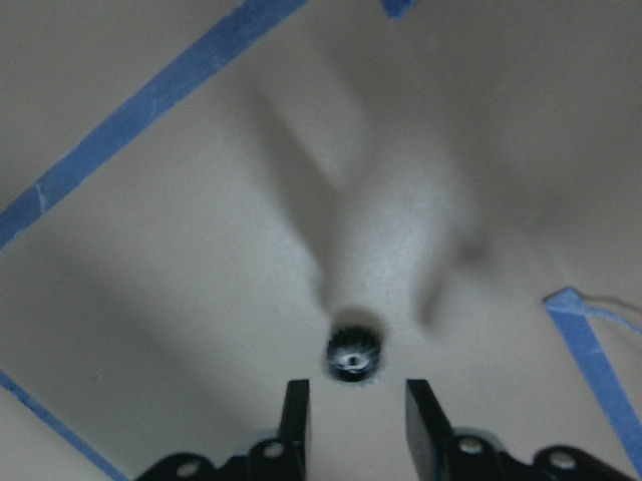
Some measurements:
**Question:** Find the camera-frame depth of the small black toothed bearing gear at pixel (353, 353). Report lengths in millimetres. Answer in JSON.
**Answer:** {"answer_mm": 184}

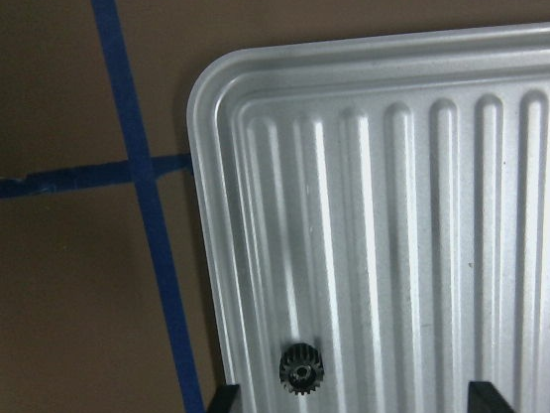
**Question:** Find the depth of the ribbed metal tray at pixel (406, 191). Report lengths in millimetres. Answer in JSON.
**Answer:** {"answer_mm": 212}

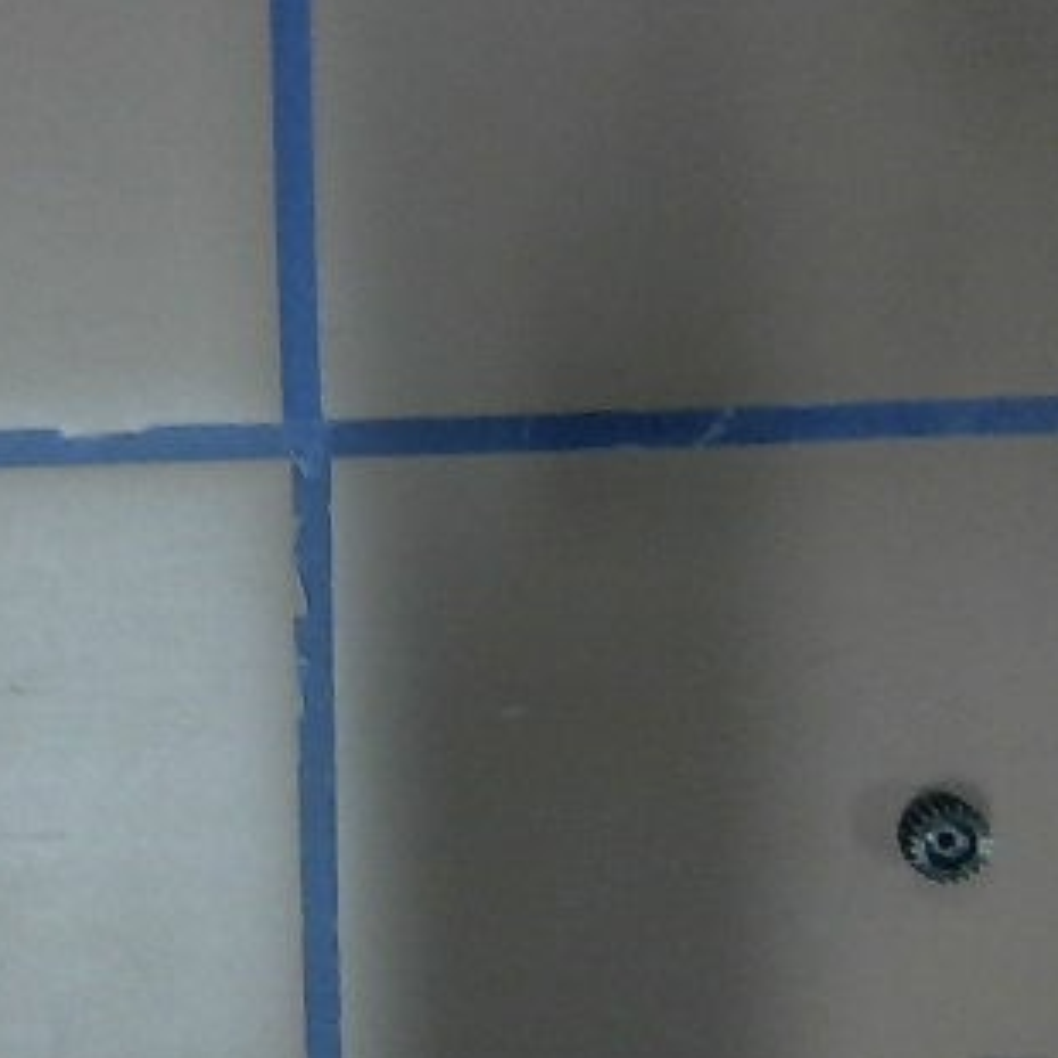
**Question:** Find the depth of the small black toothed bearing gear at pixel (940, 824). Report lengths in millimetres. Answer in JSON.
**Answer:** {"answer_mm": 414}

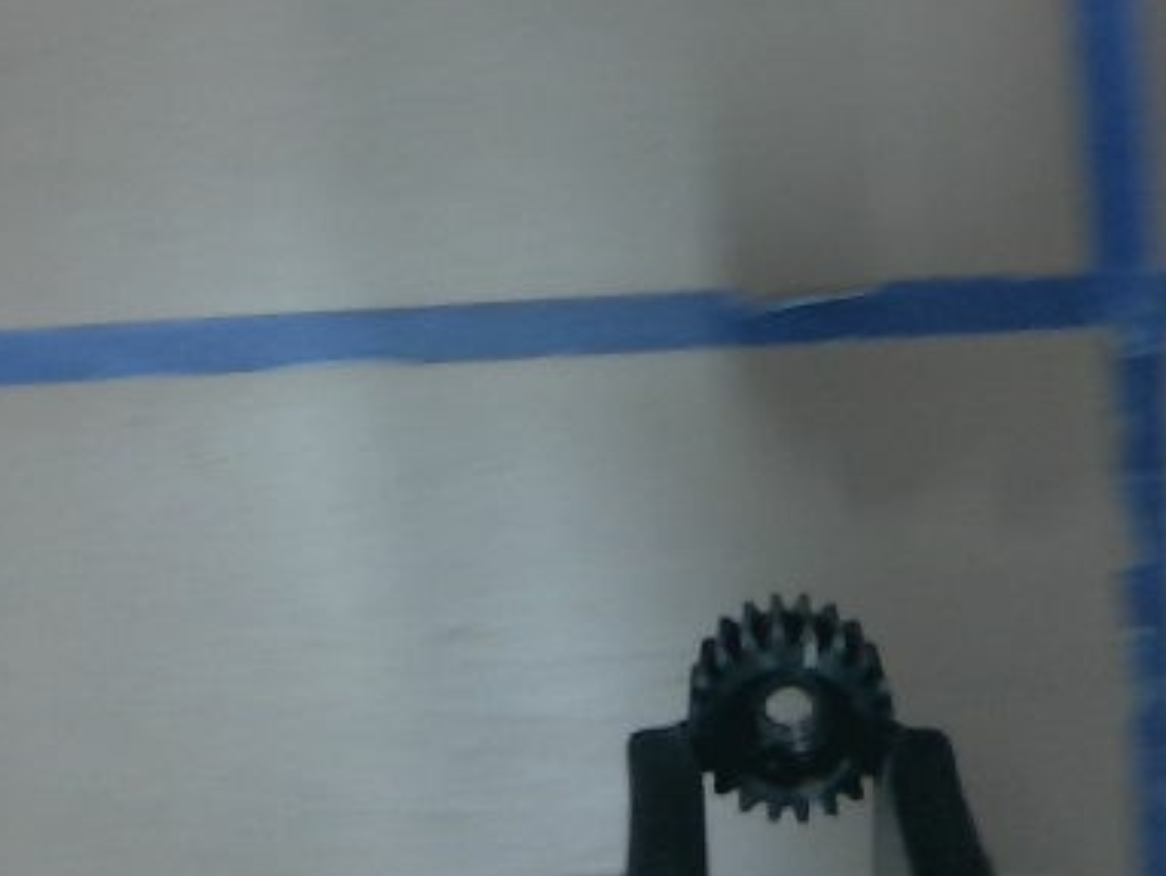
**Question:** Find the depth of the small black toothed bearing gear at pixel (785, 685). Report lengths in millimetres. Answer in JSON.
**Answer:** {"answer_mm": 155}

